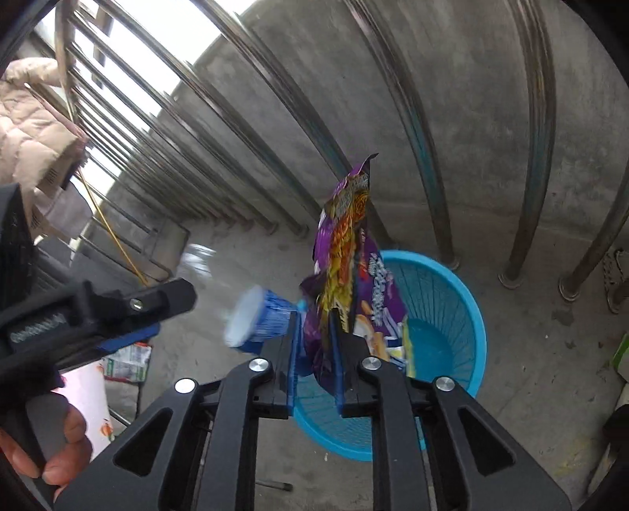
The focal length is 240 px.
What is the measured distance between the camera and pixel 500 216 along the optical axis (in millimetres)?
408

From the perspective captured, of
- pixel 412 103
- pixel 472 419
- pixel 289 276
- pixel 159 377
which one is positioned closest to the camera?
pixel 472 419

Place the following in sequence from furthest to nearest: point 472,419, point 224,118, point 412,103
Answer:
1. point 224,118
2. point 412,103
3. point 472,419

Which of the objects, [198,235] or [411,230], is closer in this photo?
[411,230]

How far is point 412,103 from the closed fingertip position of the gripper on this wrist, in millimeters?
236

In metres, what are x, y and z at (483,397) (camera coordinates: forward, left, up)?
(0.289, -0.294, -0.238)

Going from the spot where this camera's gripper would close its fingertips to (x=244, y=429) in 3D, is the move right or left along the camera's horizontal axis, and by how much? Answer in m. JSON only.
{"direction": "left", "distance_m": 0.019}

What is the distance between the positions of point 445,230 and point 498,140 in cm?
18.9

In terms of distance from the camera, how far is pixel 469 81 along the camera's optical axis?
0.711 feet

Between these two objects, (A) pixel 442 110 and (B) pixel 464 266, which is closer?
(A) pixel 442 110

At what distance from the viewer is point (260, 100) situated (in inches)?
17.58

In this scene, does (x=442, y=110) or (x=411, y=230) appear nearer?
(x=442, y=110)

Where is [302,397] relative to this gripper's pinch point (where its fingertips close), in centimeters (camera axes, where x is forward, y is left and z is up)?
(16.0, 1.6, -15.0)

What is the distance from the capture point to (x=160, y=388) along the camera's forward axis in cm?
77.5

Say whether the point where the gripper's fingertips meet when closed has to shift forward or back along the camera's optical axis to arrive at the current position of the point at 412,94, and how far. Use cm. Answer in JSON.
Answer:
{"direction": "forward", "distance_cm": 6.3}

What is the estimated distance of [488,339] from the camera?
0.335m

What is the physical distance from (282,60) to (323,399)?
556 millimetres

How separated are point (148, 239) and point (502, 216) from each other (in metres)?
1.624

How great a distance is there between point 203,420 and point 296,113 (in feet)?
1.092

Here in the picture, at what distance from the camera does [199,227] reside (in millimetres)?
1214

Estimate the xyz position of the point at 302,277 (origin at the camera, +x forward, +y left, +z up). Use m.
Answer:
(0.632, 0.026, -0.047)

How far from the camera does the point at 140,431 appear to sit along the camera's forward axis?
0.041 meters

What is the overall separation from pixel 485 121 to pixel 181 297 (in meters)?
0.437

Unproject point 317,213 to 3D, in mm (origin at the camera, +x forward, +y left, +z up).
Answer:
(554, -11, 106)

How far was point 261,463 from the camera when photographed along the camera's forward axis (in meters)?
0.420

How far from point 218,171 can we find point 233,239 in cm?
29.9

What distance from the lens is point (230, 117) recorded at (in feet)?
1.133
